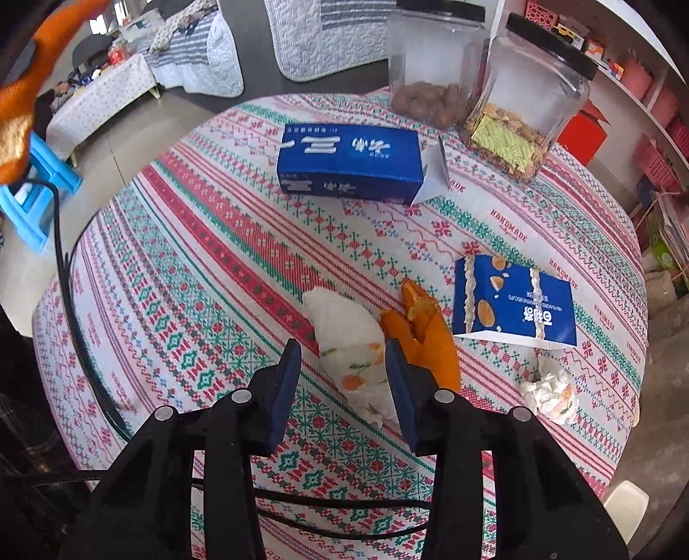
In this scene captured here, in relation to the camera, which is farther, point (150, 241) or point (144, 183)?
point (144, 183)

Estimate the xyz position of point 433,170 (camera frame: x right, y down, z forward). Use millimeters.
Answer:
(69, -86, 186)

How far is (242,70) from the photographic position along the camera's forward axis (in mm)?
418

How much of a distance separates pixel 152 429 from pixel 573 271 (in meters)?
0.31

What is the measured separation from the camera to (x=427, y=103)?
238 mm

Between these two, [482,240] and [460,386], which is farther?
[482,240]

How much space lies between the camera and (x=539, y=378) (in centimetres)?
14.9

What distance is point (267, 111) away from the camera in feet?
0.89

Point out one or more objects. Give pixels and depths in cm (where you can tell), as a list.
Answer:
- patterned tablecloth [224,267]: 18.1 cm
- white printed paper napkin [349,340]: 13.4 cm
- black cable [65,267]
- blue stool [35,194]
- large blue carton [349,162]: 17.3 cm
- crumpled tissue [553,390]: 12.4 cm

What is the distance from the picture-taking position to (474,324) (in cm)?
15.2

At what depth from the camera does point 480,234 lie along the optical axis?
0.20 meters

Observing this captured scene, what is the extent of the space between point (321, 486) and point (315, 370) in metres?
0.08

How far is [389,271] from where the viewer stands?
0.603 ft

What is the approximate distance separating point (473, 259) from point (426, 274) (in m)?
0.04

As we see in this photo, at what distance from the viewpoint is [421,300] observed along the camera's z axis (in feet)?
0.53

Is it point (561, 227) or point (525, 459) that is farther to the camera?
point (561, 227)

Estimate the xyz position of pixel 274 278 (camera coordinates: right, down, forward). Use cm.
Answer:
(-4.9, -0.2, 17.8)

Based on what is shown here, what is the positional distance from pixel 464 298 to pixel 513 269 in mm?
46
